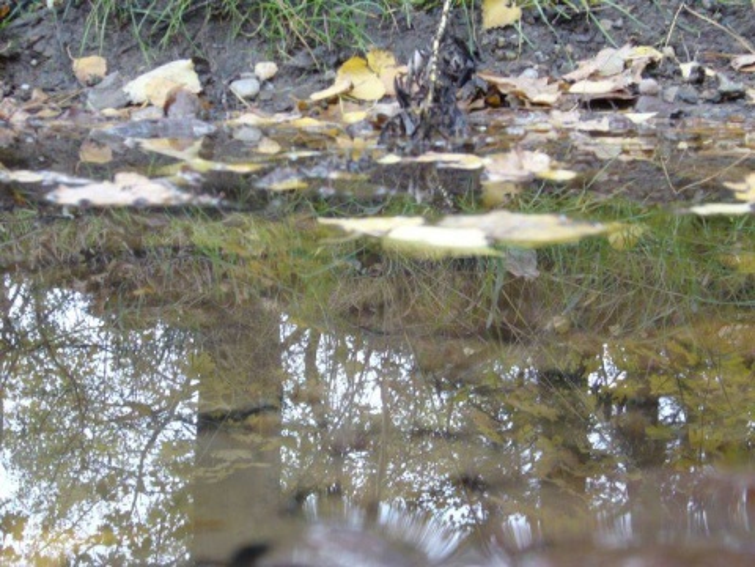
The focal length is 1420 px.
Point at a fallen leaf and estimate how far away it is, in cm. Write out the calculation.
Position in the image: (527, 227)
Endpoints: (439, 222), (606, 232)
Span in the image = √((606 − 439)² + (232 − 222)²) = 167 px
Real span ≈ 8.1 cm
Distance from the camera = focal length × real span ÷ span in the image = 1420 × 8.1 ÷ 167 = 68.9 cm
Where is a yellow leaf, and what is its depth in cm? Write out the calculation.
Position in the image: (161, 79)
Endpoints: (126, 93), (195, 71)
Span in the image = √((195 − 126)² + (93 − 71)²) = 72 px
Real span ≈ 5.7 cm
Distance from the camera = focal length × real span ÷ span in the image = 1420 × 5.7 ÷ 72 = 112.4 cm
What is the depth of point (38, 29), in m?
1.167
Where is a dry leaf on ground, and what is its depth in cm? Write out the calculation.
Position in the image: (125, 192)
Endpoints: (47, 194), (216, 200)
Span in the image = √((216 − 47)² + (200 − 194)²) = 169 px
Real span ≈ 9.1 cm
Distance from the camera = focal length × real span ÷ span in the image = 1420 × 9.1 ÷ 169 = 76.5 cm
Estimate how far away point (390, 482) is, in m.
0.501
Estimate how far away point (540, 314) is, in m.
0.598
